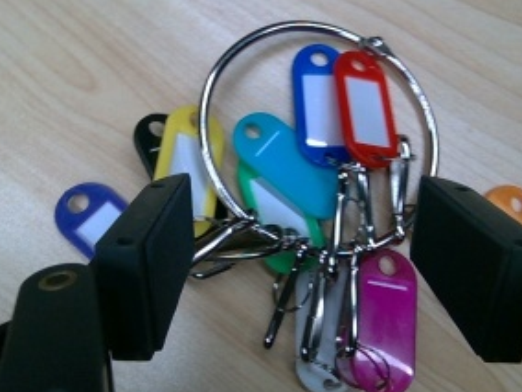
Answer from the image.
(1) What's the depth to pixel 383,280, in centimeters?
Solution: 13.6 cm.
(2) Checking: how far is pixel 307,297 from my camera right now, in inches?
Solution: 5.3 in.
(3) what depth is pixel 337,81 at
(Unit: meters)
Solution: 0.140 m.
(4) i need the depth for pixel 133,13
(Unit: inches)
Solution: 5.9 in.
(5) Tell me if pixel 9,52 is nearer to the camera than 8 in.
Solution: Yes.
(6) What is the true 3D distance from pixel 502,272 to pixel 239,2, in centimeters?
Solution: 13.1 cm.
